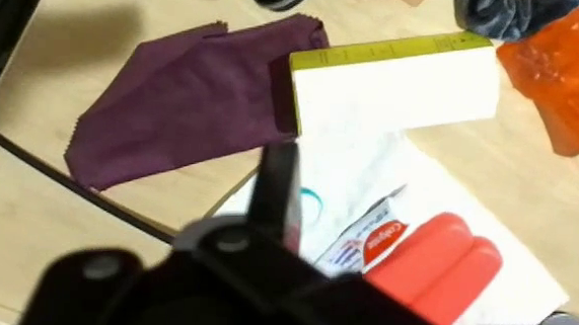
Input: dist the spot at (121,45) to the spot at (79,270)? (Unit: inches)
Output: That's roughly 15.8 inches.
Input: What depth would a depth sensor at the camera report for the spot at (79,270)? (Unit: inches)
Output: 4.3 inches.
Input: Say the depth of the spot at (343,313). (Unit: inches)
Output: It's 3.7 inches away.
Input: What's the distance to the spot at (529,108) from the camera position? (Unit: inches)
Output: Around 20.6 inches.
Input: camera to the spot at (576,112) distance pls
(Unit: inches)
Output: The depth is 19.4 inches.
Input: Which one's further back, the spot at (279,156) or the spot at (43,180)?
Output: The spot at (43,180) is the farther one.
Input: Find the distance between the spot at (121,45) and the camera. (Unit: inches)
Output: 19.4 inches from the camera.
